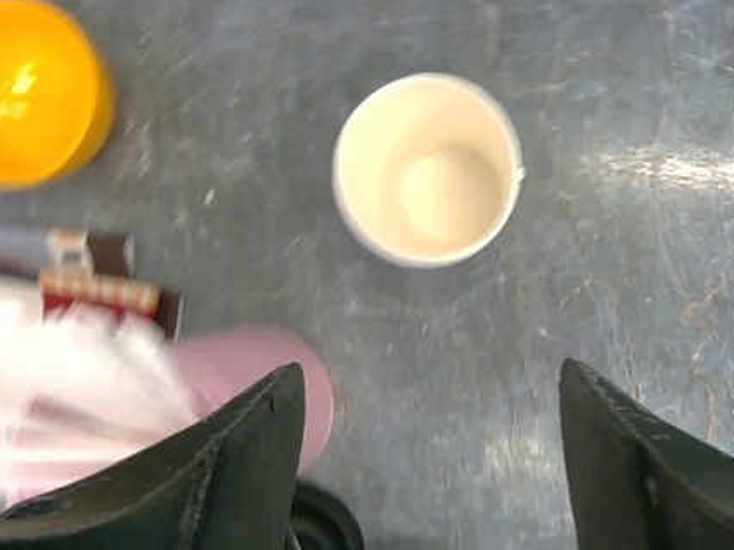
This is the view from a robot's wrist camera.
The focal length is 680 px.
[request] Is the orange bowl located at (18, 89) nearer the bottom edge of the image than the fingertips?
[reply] no
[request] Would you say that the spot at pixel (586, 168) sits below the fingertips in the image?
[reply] no
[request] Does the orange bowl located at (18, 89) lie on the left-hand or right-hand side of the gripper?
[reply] left
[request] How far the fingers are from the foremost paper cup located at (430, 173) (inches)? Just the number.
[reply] 11.4
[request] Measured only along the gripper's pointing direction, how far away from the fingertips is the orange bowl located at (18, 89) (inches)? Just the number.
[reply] 11.7
